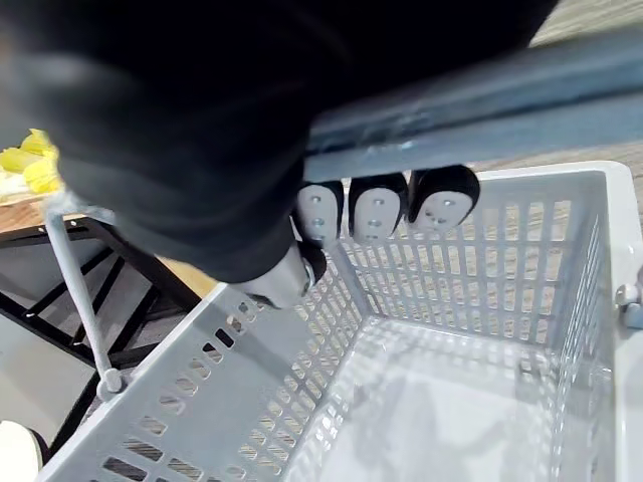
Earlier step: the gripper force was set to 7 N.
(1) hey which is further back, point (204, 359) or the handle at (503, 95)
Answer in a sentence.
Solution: Point (204, 359) sits farther back.
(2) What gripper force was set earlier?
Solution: 7 N
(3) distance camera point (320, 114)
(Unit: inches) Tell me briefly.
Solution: 2.5 inches or so.
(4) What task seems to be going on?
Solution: The robot hand seems to be gripping a basket by its handle.
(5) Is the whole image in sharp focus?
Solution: No, the foreground is blurry
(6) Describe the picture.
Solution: A black and white robotic hand is at the grey handle of an empty, light grey plastic basket with slotted sides.
